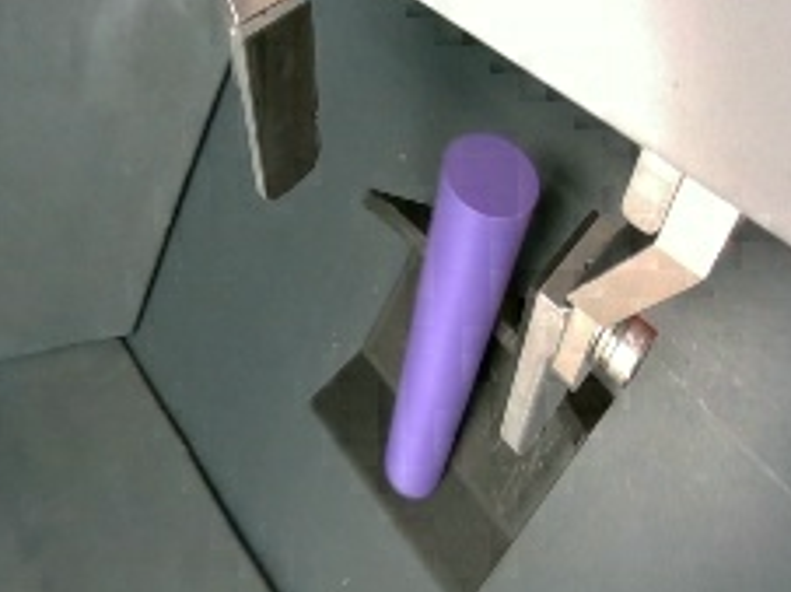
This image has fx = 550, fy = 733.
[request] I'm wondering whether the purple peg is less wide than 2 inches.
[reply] Yes
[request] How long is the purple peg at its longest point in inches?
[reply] 5.9 inches
